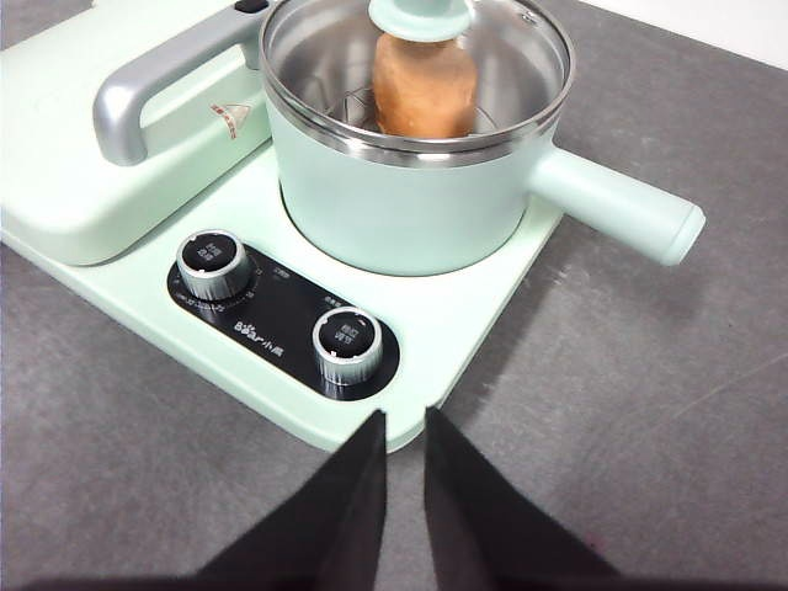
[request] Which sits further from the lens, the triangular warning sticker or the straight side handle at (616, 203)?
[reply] The triangular warning sticker is the farther one.
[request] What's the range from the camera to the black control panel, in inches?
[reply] It's about 11.1 inches away.
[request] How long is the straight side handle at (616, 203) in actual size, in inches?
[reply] My estimate is 3.2 inches.
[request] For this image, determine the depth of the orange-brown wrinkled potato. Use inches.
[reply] That's 10.9 inches.
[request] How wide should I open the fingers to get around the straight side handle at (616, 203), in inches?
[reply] Looks like 1.1 inches.
